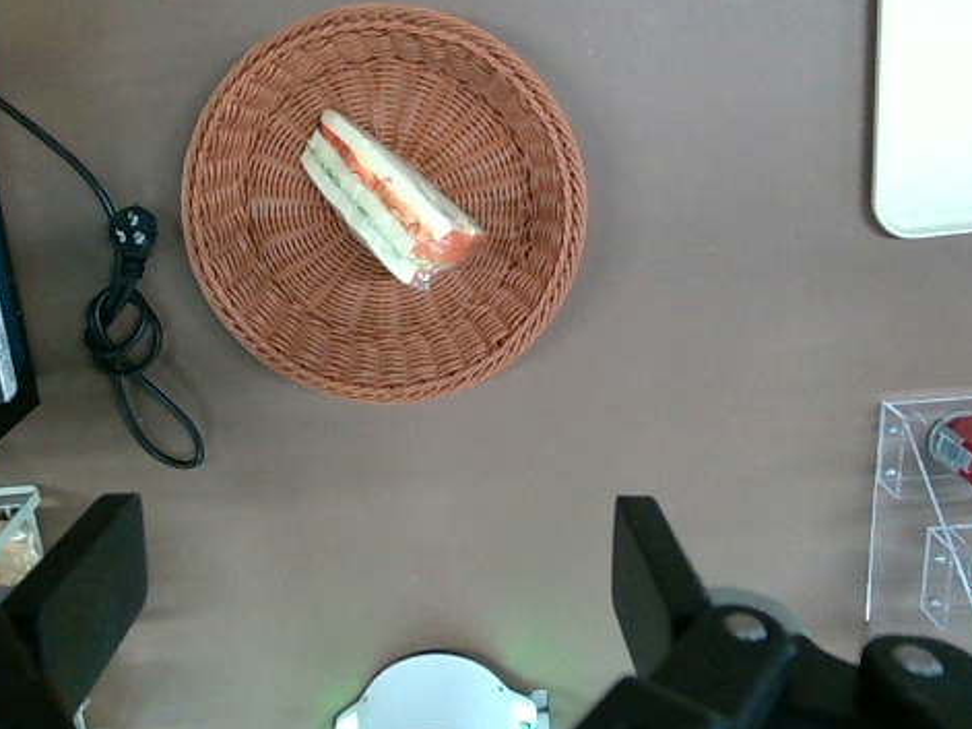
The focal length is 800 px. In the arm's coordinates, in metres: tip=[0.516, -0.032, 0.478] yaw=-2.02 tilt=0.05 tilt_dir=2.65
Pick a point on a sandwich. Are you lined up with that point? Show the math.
Sandwich: pixel (386, 199)
Going straight down, the gripper lands at: (423, 210)
Error right in the picture ≈ -0.025 m
Error up in the picture ≈ 0.004 m
Picture right, in the arm's axes = (cos(yaw), sin(yaw)) = (cos(-2.02), sin(-2.02)) = (-0.434, -0.901)
Picture up, in the arm's axes = (-sin(yaw), cos(yaw)) = (0.901, -0.434)
Move = error right * picture right + error up * picture up = -0.025 * (-0.434, -0.901) + 0.004 * (0.901, -0.434) = (0.014, 0.021) m
Goal = tip + move = (0.516, -0.032) + (0.014, 0.021) = (0.530, -0.011) m
Length of the move = sqrt(0.014^2 + 0.021^2) = 0.025 m
Lined up (within 0.02 m)? 0.025 >= 0.02, so no
